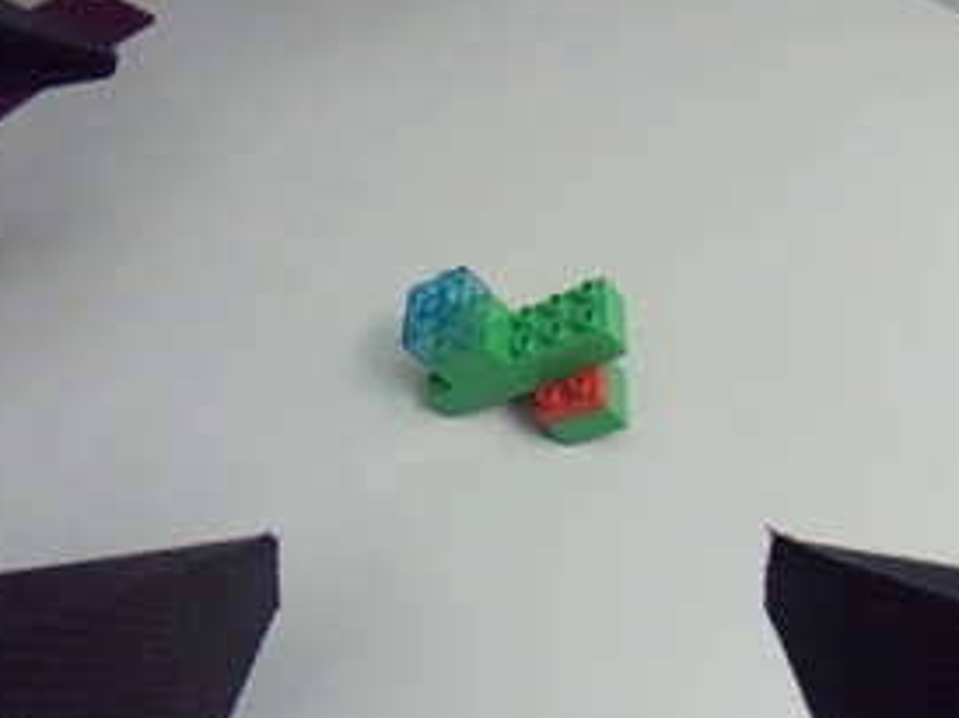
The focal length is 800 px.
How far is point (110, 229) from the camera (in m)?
0.485
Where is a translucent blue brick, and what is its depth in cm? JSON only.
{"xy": [442, 320], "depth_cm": 33.3}
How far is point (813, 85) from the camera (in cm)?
54.5
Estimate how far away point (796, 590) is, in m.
0.106
